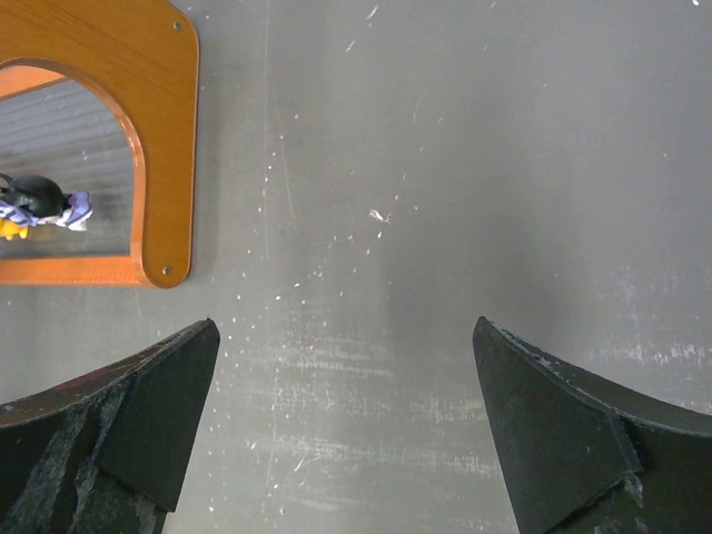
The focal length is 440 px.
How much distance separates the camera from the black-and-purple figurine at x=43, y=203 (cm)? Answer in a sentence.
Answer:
The black-and-purple figurine at x=43, y=203 has a depth from the camera of 29.4 cm.
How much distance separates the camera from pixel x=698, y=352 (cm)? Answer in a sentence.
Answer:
Pixel x=698, y=352 has a depth from the camera of 18.0 cm.
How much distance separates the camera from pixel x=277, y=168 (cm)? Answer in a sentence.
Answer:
Pixel x=277, y=168 has a depth from the camera of 27.7 cm.
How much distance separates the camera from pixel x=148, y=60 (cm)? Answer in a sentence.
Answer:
Pixel x=148, y=60 has a depth from the camera of 26.9 cm.
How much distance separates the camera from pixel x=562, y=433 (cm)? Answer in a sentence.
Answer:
Pixel x=562, y=433 has a depth from the camera of 9.0 cm.
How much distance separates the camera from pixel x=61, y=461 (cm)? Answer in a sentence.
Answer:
Pixel x=61, y=461 has a depth from the camera of 7.0 cm.
